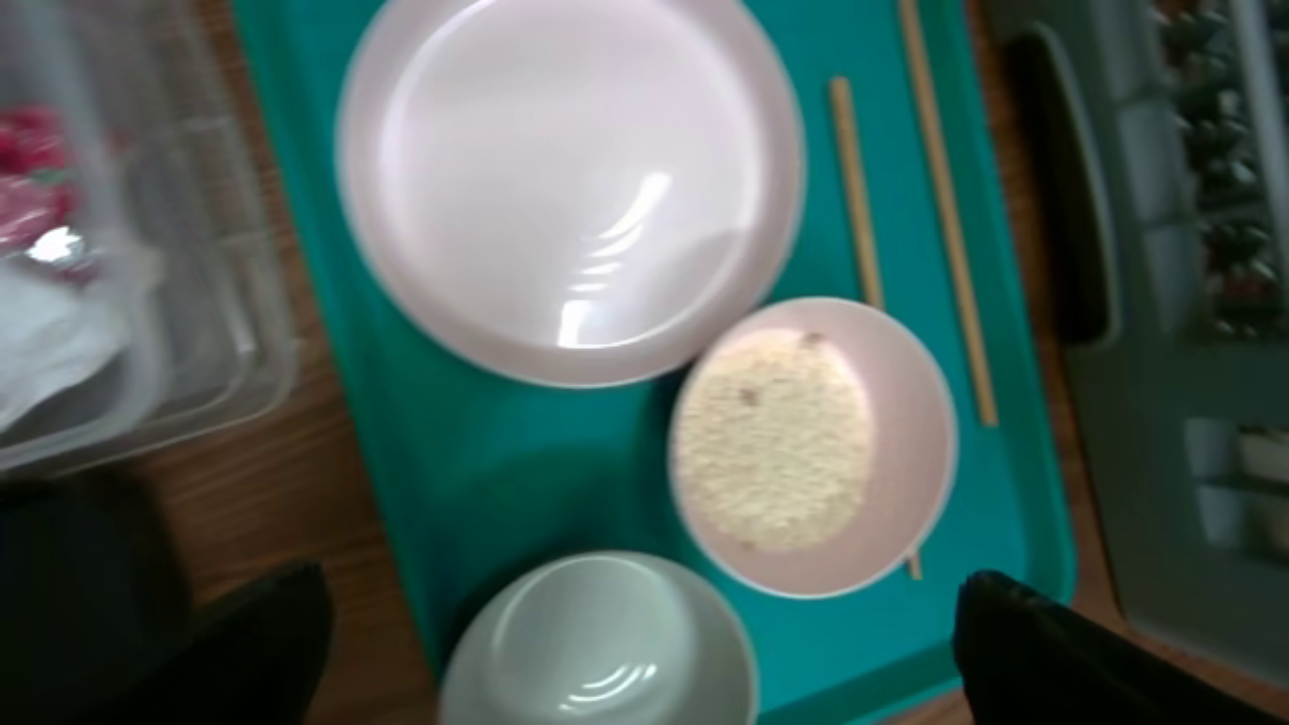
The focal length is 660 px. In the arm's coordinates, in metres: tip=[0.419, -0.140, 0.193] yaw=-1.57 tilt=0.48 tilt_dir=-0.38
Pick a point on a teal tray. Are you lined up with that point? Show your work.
Teal tray: pixel (516, 466)
Going straight down, the gripper lands at: (558, 434)
Gap right in the picture ≈ -0.018 m
Gap up in the picture ≈ -0.013 m
Picture right, in the arm's axes = (cos(yaw), sin(yaw)) = (cos(-1.57), sin(-1.57)) = (0.001, -1.000)
Picture up, in the arm's axes = (-sin(yaw), cos(yaw)) = (1.000, 0.001)
Move = gap right * picture right + gap up * picture up = -0.018 * (0.001, -1.000) + (-0.013) * (1.000, 0.001) = (-0.013, 0.018) m
Target = tip + move = (0.419, -0.140) + (-0.013, 0.018) = (0.406, -0.122) m
Distance to move = sqrt((-0.013)^2 + 0.018^2) = 0.022 m
Lined up (within 0.02 m)? 0.022 >= 0.02, so no
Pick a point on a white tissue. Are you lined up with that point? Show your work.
White tissue: pixel (61, 329)
Going straight down, the gripper lands at: (558, 434)
Gap right in the picture ≈ -0.181 m
Gap up in the picture ≈ 0.043 m
Picture right, in the arm's axes = (cos(yaw), sin(yaw)) = (cos(-1.57), sin(-1.57)) = (0.001, -1.000)
Picture up, in the arm's axes = (-sin(yaw), cos(yaw)) = (1.000, 0.001)
Move = gap right * picture right + gap up * picture up = -0.181 * (0.001, -1.000) + 0.043 * (1.000, 0.001) = (0.043, 0.181) m
Target = tip + move = (0.419, -0.140) + (0.043, 0.181) = (0.462, 0.041) m
Distance to move = sqrt(0.043^2 + 0.181^2) = 0.186 m
Lined up (within 0.02 m)? 0.186 >= 0.02, so no
